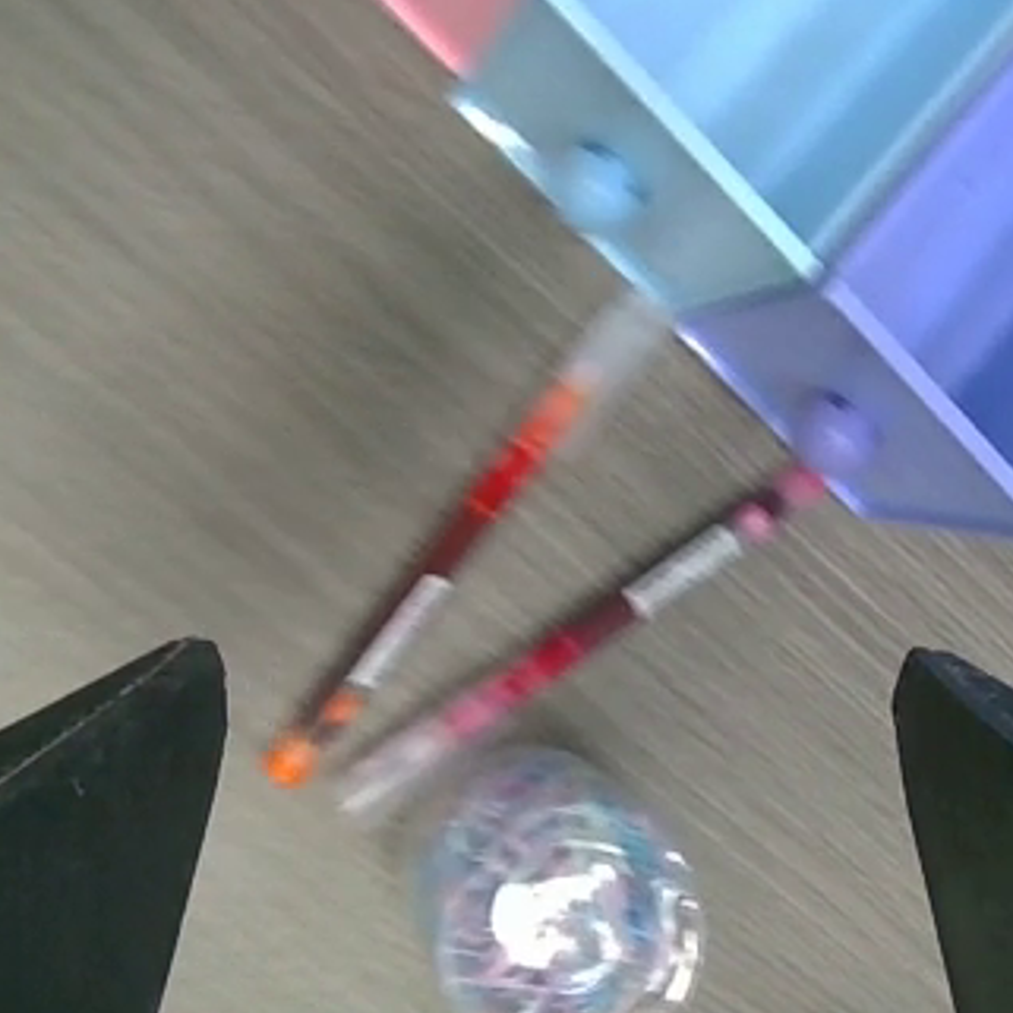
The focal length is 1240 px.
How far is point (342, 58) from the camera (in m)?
0.28
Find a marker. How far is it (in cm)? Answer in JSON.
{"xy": [616, 342], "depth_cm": 29.5}
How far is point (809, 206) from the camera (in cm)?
29.5
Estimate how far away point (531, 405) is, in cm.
29.3
